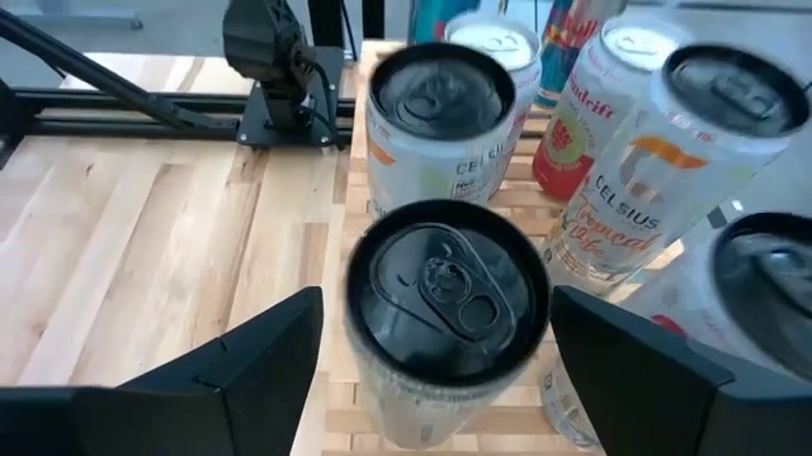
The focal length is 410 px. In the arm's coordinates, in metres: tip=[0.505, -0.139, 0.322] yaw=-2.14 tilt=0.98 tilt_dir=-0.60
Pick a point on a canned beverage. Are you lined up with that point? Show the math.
Canned beverage: pixel (444, 310)
Spot straight below the gripper: (440, 299)
Error right in the image ≈ 0.001 m
Error up in the image ≈ -0.003 m
Image right, in the arm's axes = (cos(yaw), sin(yaw)) = (cos(-2.14), sin(-2.14)) = (-0.539, -0.842)
Image up, in the arm's axes = (-sin(yaw), cos(yaw)) = (0.842, -0.539)
Move = error right × image right + error up × image up = 0.001 × (-0.539, -0.842) + (-0.003) × (0.842, -0.539) = (-0.003, 0.001) m
Target = tip + move = (0.505, -0.139) + (-0.003, 0.001) = (0.502, -0.138) m
Length of the move = √((-0.003)² + 0.001²) = 0.003 m
Lined up (within 0.02 m)? 0.003 < 0.02, so yes
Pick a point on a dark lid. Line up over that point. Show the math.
Dark lid: pixel (444, 115)
Spot straight below the gripper: (440, 299)
Error right in the image ≈ 0.004 m
Error up in the image ≈ 0.068 m
Image right, in the arm's axes = (cos(yaw), sin(yaw)) = (cos(-2.14), sin(-2.14)) = (-0.539, -0.842)
Image up, in the arm's axes = (-sin(yaw), cos(yaw)) = (0.842, -0.539)
Move = error right × image right + error up × image up = 0.004 × (-0.539, -0.842) + 0.068 × (0.842, -0.539) = (0.055, -0.040) m
Target = tip + move = (0.505, -0.139) + (0.055, -0.040) = (0.560, -0.179) m
Length of the move = √(0.055² + (-0.040)²) = 0.068 m
Already lined up (within 0.02 m)? 0.068 ≥ 0.02, so no
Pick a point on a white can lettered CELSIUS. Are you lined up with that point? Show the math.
White can lettered CELSIUS: pixel (647, 190)
Spot straight below the gripper: (440, 299)
Error right in the image ≈ 0.100 m
Error up in the image ≈ 0.071 m
Image right, in the arm's axes = (cos(yaw), sin(yaw)) = (cos(-2.14), sin(-2.14)) = (-0.539, -0.842)
Image up, in the arm's axes = (-sin(yaw), cos(yaw)) = (0.842, -0.539)
Move = error right × image right + error up × image up = 0.100 × (-0.539, -0.842) + 0.071 × (0.842, -0.539) = (0.006, -0.122) m
Target = tip + move = (0.505, -0.139) + (0.006, -0.122) = (0.511, -0.261) m
Length of the move = √(0.006² + (-0.122)²) = 0.122 m
Lined up (within 0.02 m)? 0.122 ≥ 0.02, so no
